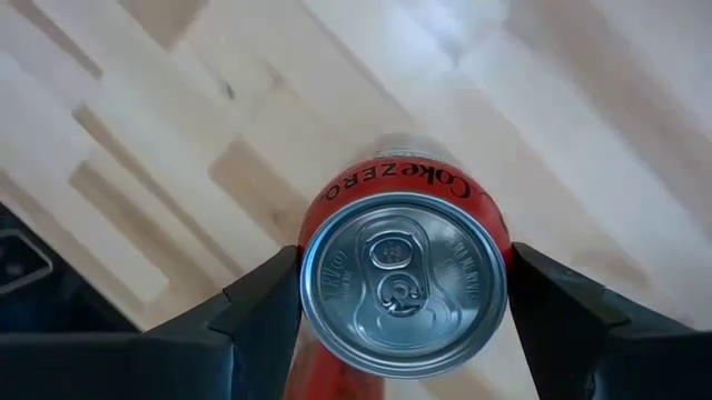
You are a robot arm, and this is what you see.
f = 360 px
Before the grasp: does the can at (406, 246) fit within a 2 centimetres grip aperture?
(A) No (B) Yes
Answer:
A
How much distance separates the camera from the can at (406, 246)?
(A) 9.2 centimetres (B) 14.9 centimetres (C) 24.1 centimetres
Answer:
A
